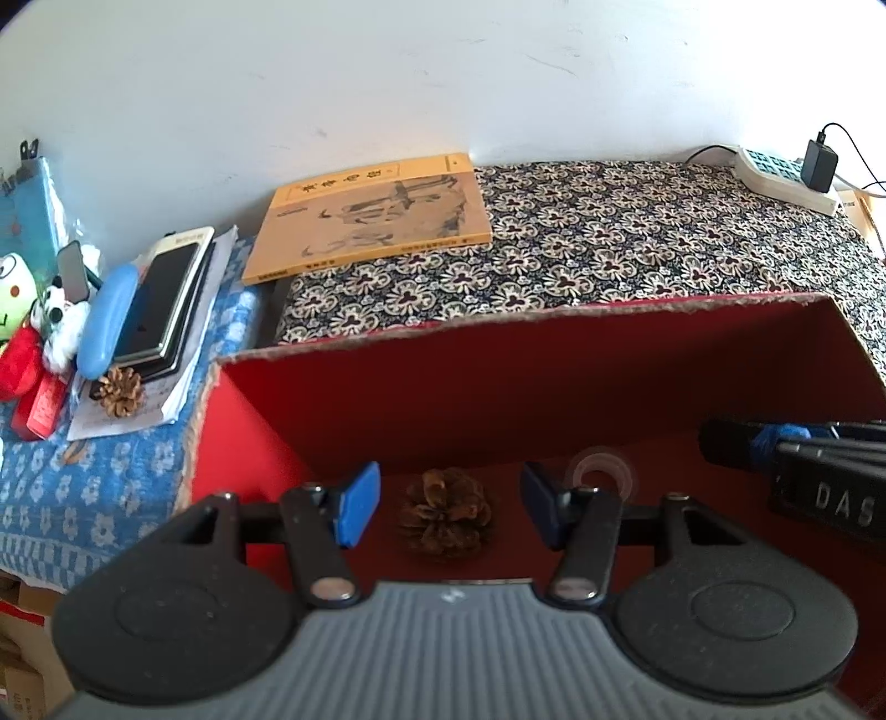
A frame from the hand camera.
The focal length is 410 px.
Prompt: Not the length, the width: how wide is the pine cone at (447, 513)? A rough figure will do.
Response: Looks like 44 mm.

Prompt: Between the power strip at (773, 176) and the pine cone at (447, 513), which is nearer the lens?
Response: The pine cone, I think.

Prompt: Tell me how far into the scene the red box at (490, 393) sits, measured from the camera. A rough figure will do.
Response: Roughly 173 mm from the viewpoint.

